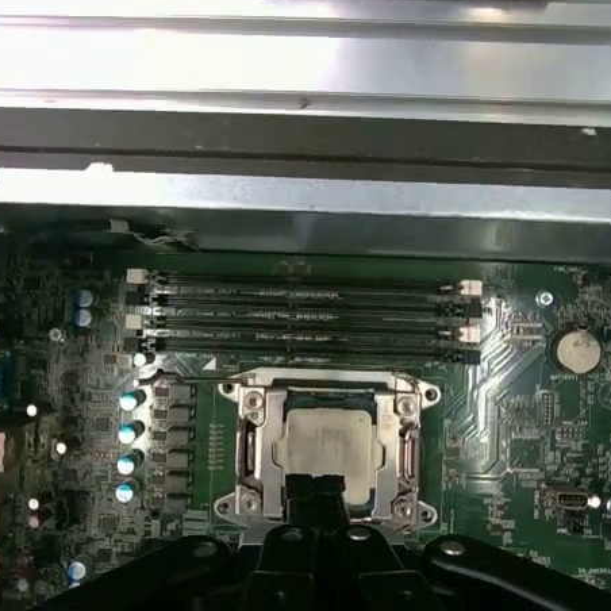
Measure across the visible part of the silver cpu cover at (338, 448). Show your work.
Physical span ~ 8.3 cm
Edges: (237, 446), (419, 450)
Apparent span = sqrt((419 - 237)**2 + (450 - 446)**2) = 182 px
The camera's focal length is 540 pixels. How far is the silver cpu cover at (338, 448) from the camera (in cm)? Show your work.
Distance from the camera = focal length * physical span / apparent span = 540 * 8.3 / 182 = 24.6 cm
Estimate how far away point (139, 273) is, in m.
0.234
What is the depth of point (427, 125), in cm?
10.2
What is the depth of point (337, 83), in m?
0.281
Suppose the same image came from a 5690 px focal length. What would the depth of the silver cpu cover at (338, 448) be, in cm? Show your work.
Distance from the camera = focal length * physical span / apparent span = 5690 * 8.3 / 182 = 259.5 cm
